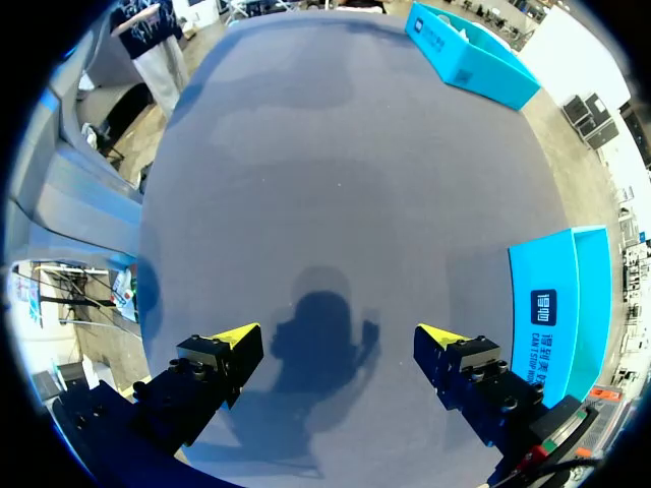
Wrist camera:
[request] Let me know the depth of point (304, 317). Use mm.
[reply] 253
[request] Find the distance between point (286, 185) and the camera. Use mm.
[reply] 280
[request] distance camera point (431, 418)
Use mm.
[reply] 235
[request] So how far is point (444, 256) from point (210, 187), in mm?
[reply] 361
